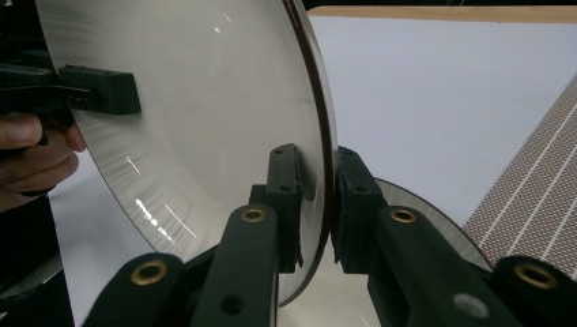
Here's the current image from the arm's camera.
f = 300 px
Given point x=150, y=194 and point x=380, y=265, return the one closer to the camera. Point x=380, y=265.
what depth is point x=389, y=266 at Its depth is about 6.6 centimetres.
I need to know which of point x=267, y=56 and point x=383, y=209 is farther from the camera. The more distant is point x=267, y=56.
how far away is point x=150, y=194 from point x=272, y=41 Roughly 13.6 centimetres.
Which object, point x=441, y=191 or point x=272, y=41, has more distance to the camera? It's point x=441, y=191.
